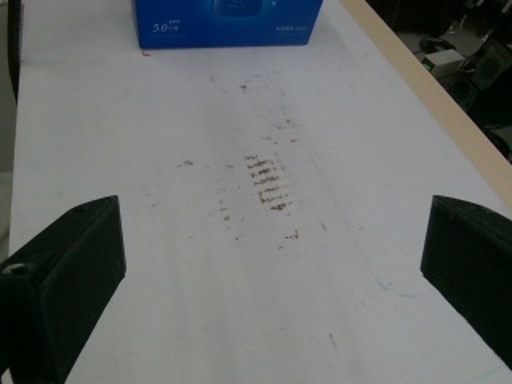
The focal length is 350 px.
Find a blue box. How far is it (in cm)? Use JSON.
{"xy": [176, 23], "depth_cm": 43.7}
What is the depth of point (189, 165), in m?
0.361
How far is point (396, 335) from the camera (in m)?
0.292
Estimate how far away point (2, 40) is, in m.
1.436
